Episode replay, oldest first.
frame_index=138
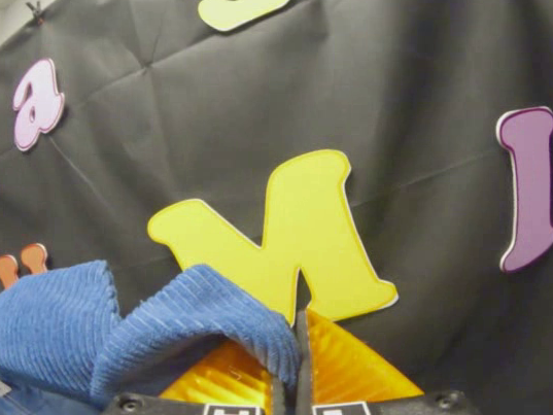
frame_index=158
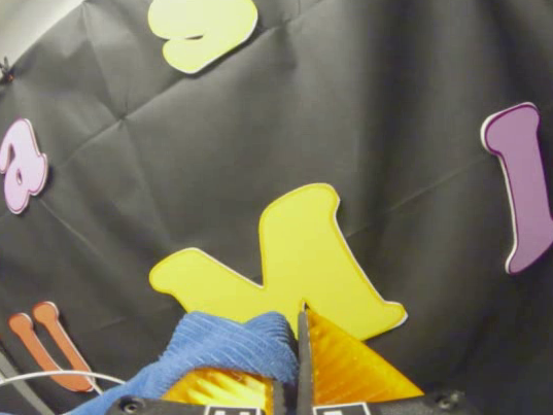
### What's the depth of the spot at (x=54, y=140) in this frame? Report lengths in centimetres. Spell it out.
Fifty-nine centimetres.

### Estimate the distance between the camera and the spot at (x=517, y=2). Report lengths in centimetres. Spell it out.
Thirty-five centimetres.

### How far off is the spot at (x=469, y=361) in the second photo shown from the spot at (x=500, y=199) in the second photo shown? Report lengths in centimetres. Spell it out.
Thirty-four centimetres.

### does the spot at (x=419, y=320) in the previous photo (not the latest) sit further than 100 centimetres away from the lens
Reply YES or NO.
NO.

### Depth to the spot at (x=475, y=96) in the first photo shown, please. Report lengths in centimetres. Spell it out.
Forty-one centimetres.

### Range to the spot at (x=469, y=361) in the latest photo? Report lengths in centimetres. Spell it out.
Forty-six centimetres.

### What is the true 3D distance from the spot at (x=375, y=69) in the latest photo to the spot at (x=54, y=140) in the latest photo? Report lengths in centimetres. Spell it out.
Sixty-six centimetres.

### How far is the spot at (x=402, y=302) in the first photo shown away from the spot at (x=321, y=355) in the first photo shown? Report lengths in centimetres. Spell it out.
Forty-three centimetres.

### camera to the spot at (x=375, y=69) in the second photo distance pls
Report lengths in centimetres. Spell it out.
Forty-five centimetres.

